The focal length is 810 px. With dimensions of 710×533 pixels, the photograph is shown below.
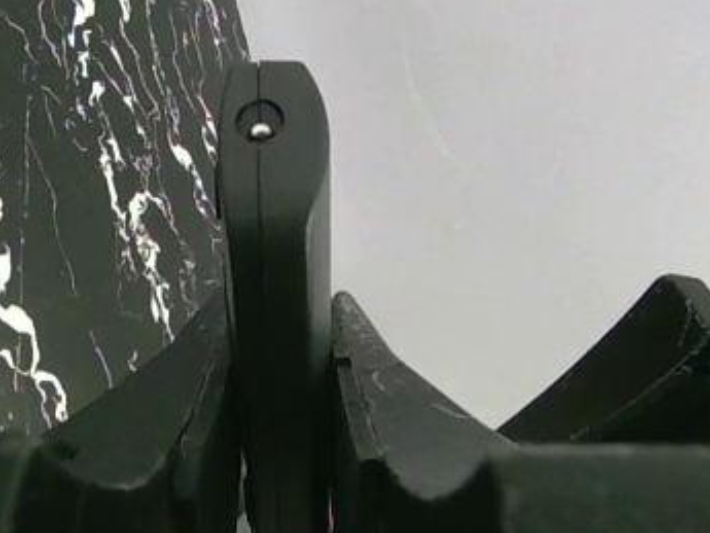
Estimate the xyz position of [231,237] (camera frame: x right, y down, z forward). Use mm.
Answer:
(-14, -3, 88)

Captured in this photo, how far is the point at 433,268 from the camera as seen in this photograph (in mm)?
816

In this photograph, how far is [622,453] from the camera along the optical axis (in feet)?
0.115

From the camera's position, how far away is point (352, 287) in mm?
842

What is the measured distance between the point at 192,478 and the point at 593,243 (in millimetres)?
737

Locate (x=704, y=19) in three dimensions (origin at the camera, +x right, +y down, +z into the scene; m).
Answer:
(0.302, -0.214, 0.699)

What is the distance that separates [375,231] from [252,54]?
0.708 feet

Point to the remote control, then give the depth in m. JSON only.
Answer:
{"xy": [274, 196], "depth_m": 0.087}

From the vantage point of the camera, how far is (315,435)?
0.109 meters

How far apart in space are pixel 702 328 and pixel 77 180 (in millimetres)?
368

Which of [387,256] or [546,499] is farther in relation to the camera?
[387,256]

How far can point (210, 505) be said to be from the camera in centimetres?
9.0

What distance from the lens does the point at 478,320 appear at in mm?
818

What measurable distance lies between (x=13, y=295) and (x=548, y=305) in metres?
0.540

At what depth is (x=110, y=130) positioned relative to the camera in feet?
1.625

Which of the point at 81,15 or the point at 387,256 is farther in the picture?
the point at 387,256

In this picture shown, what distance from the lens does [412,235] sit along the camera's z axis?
812mm
